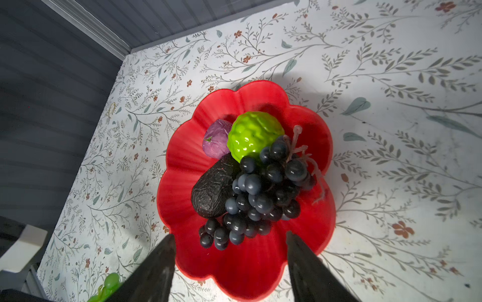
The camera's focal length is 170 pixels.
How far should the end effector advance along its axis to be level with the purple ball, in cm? Roughly 15.6cm
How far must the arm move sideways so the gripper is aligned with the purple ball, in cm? Left 2.0cm
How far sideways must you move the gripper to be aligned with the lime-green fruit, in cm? Right 2.7cm
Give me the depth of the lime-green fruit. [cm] Roughly 19.2cm
